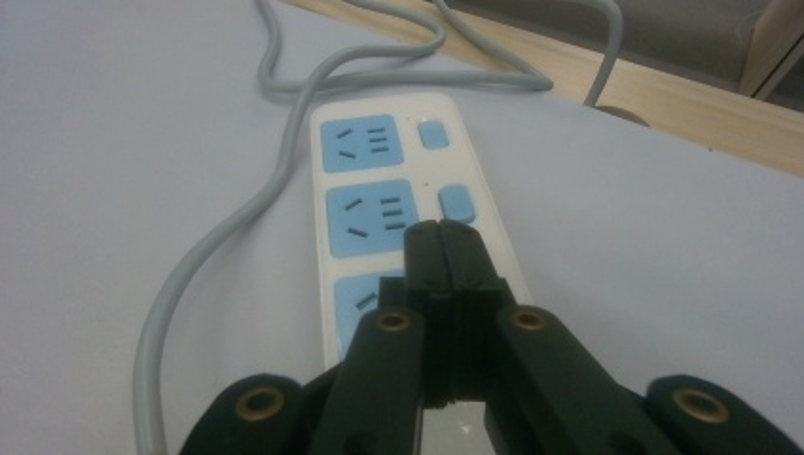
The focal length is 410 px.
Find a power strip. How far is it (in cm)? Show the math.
Position in the image: (397, 175)
Edges: (316, 239), (486, 185)
Apparent size = √((486 − 316)² + (239 − 185)²) = 178 px
True size ≈ 7.1 cm
Distance from the camera = focal length × true size ÷ apparent size = 410 × 7.1 ÷ 178 = 16.4 cm
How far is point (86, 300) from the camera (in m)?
0.17
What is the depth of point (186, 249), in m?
0.19
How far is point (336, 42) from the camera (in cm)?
28.6
